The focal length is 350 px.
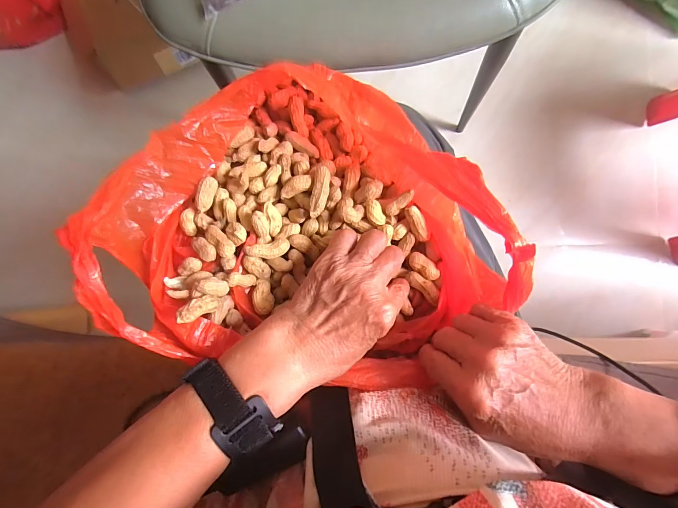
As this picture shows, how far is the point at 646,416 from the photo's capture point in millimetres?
207

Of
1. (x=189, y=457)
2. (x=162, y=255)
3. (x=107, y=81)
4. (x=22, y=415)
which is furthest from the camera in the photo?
(x=107, y=81)

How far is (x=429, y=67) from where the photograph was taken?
0.758 m

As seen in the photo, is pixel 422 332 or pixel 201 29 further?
pixel 201 29

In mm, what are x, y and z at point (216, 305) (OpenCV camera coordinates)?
(-96, 40, 273)

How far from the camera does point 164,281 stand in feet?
0.935

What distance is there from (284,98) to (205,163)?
0.094 metres

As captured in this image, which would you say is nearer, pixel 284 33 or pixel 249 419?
pixel 249 419

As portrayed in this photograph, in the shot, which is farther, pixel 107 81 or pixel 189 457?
pixel 107 81

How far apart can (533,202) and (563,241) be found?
106 mm

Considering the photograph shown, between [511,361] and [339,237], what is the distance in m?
0.148

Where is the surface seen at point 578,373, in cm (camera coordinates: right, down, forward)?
(16.1, 8.0, 23.5)

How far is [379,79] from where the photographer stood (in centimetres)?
78.7

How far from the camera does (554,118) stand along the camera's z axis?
76.5cm

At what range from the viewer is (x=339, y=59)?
40.0 centimetres

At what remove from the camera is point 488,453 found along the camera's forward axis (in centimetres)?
23.3

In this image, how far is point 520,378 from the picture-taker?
0.225 m

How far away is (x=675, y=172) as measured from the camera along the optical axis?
2.266 ft

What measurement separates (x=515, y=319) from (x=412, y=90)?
67.3 cm

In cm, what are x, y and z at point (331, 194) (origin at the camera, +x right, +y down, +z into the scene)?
(-0.7, -5.1, 30.1)

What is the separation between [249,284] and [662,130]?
87.5 cm

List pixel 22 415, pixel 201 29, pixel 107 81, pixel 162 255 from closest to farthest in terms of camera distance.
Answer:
pixel 162 255
pixel 201 29
pixel 22 415
pixel 107 81

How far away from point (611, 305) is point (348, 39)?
76.1cm
